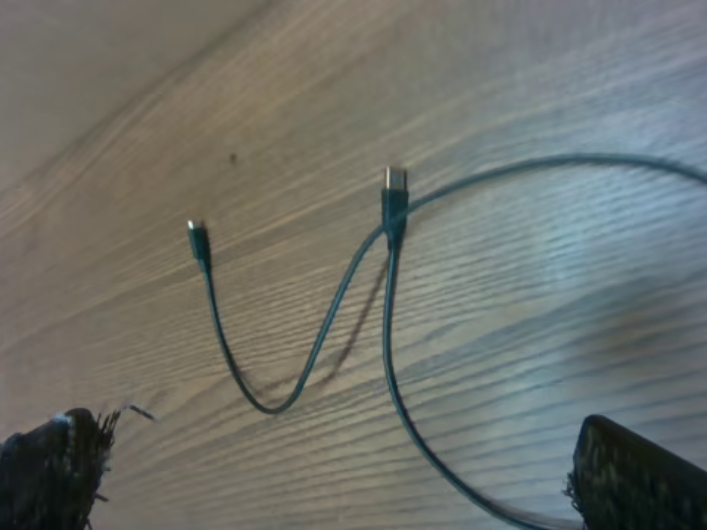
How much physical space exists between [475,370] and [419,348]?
0.036 meters

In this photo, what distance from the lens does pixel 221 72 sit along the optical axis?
0.376m

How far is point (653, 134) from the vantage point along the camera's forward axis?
23.5 centimetres

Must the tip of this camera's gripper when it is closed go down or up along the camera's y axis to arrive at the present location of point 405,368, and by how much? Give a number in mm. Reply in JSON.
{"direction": "down", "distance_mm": 30}

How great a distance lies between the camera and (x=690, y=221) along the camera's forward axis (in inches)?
8.94

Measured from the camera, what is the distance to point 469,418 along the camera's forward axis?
0.906 feet

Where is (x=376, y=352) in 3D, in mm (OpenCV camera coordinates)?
(14, 56, 306)

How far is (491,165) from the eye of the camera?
10.74 inches

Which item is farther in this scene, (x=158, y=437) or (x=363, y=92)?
(x=158, y=437)

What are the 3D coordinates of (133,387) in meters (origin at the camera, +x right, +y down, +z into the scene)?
(-0.196, 0.110, 0.422)

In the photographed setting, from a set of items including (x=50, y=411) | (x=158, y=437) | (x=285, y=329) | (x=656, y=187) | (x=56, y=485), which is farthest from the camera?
(x=50, y=411)

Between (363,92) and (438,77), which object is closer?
(438,77)

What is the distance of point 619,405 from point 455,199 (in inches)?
5.43

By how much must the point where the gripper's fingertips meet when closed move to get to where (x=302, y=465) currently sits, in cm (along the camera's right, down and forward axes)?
(-3.4, 10.6, 23.7)

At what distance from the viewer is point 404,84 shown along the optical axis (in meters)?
0.300

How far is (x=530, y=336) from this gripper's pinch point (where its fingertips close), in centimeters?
19.3

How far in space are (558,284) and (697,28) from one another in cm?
13.7

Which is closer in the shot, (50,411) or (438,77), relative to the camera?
(438,77)

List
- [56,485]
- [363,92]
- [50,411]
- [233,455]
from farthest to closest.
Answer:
[50,411] → [233,455] → [363,92] → [56,485]

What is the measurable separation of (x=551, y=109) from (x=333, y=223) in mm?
148

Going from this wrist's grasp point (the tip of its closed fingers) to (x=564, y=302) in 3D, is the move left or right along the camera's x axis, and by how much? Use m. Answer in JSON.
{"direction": "right", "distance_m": 0.113}

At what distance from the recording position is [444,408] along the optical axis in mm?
284

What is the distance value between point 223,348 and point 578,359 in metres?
0.249

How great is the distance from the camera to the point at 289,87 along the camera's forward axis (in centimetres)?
34.3

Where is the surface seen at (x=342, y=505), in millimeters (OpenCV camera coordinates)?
(-7, 160, 316)

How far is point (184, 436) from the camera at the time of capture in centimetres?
38.8

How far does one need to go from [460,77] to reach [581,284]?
0.451 ft
